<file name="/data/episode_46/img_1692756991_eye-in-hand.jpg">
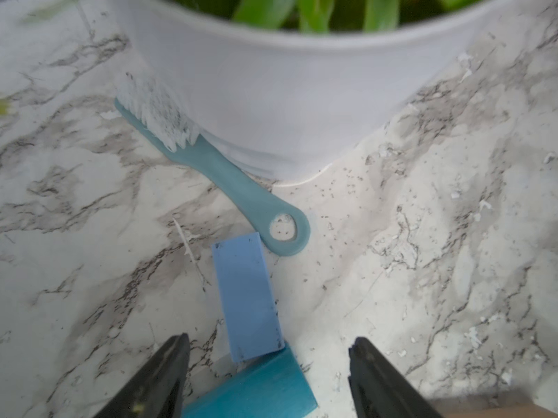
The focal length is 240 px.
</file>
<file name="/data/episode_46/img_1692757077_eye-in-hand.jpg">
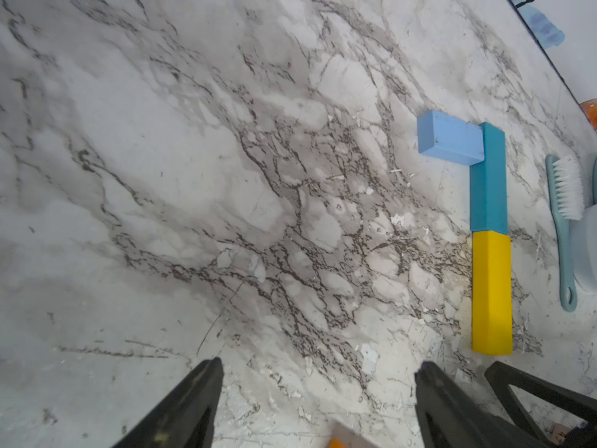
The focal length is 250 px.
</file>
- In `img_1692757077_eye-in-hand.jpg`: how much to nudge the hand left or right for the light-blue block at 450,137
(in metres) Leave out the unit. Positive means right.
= +0.104
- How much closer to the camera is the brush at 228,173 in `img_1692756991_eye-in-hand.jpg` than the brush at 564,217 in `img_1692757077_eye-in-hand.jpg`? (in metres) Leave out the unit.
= 0.125
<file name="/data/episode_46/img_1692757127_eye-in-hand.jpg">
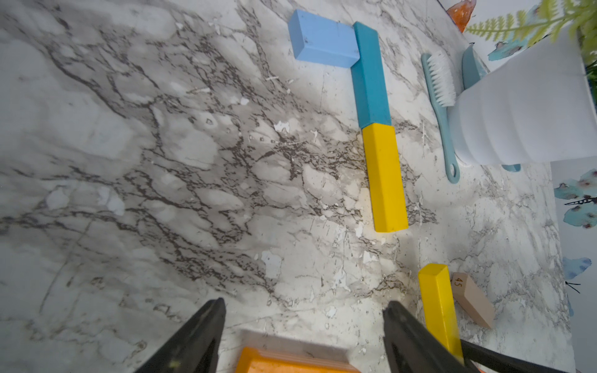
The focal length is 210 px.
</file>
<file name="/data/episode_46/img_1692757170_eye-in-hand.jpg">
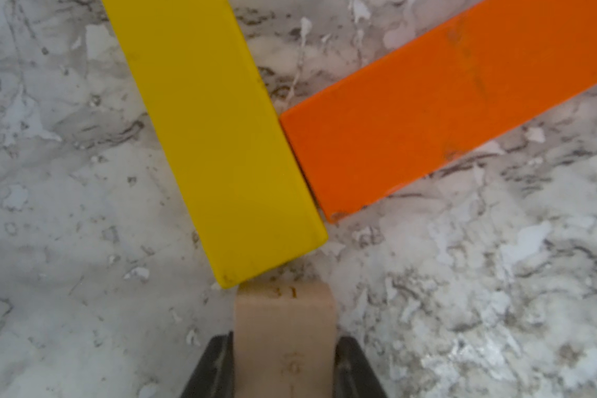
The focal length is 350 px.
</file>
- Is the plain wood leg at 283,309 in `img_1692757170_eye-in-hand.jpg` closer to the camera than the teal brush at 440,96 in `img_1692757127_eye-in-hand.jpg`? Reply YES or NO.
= YES.
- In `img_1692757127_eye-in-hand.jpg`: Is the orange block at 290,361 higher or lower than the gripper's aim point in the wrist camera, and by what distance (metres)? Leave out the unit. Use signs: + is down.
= +0.050
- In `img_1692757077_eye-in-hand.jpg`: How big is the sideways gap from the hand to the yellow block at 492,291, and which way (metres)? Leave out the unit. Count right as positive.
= +0.138
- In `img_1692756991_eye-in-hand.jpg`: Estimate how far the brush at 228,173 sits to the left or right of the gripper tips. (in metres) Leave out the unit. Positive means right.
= -0.024
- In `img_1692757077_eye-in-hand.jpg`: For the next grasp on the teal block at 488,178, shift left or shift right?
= right
